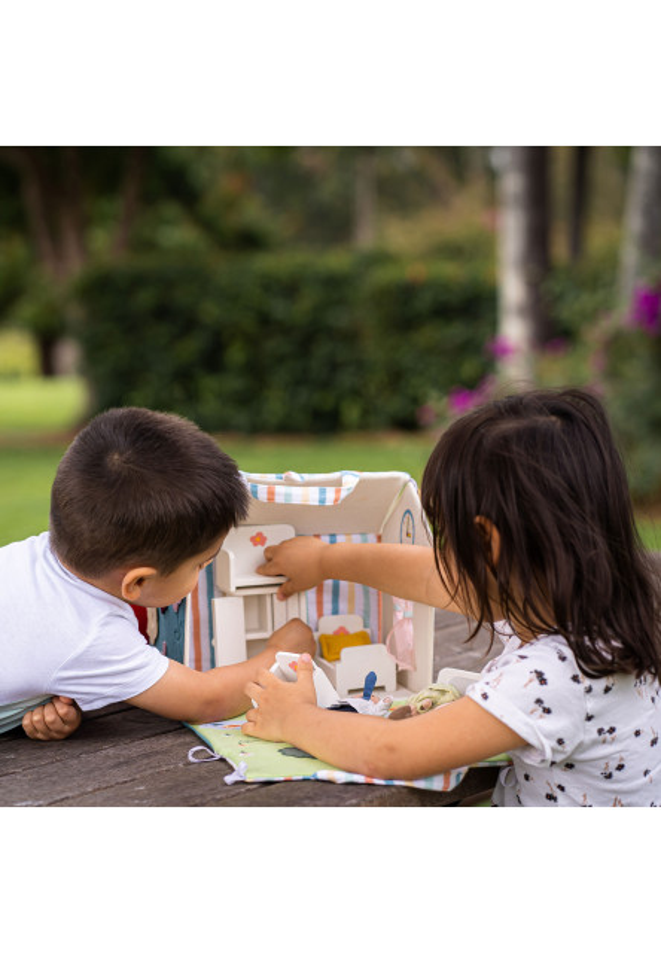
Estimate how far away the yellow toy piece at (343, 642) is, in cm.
206.6
